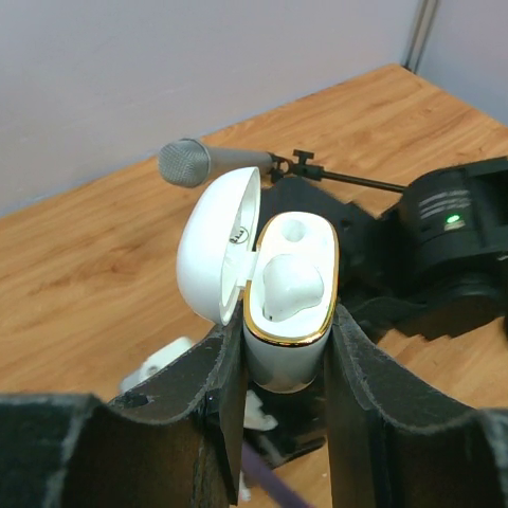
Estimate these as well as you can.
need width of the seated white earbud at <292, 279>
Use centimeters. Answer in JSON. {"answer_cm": 1.5}
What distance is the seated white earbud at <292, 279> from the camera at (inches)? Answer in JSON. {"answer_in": 4.3}
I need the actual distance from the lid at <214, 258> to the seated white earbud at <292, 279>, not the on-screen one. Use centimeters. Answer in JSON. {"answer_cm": 1.9}
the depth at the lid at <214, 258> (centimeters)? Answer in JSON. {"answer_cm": 10.5}
